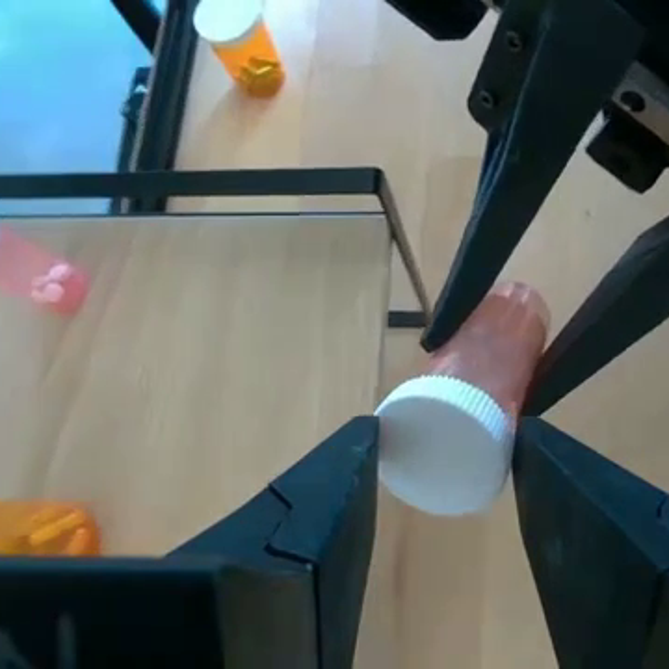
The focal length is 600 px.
Hey, is the pink medicine bottle at pixel (458, 402) within 2 cm of your fingertips right now? Answer in JSON. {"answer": true}
